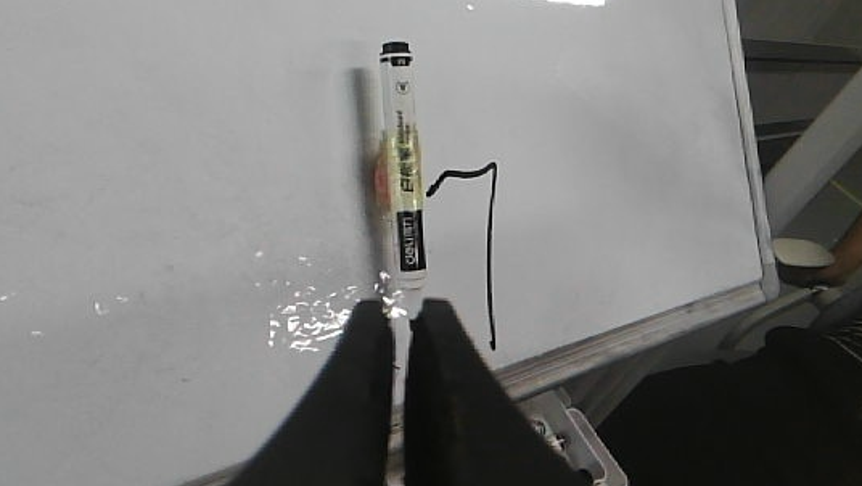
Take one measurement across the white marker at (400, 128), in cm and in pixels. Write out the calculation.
True size ≈ 12.4 cm
Edges: (394, 42), (412, 289)
Apparent size = √((412 − 394)² + (289 − 42)²) = 248 px
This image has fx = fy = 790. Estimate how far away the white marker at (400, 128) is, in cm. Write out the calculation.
Depth = focal length × true size / apparent size = 790 × 12.4 / 248 = 39.5 cm
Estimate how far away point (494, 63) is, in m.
0.465
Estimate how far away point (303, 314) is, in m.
0.363
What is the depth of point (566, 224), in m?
0.499
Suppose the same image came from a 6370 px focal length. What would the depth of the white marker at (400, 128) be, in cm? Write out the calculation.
Depth = focal length × true size / apparent size = 6370 × 12.4 / 248 = 318.5 cm
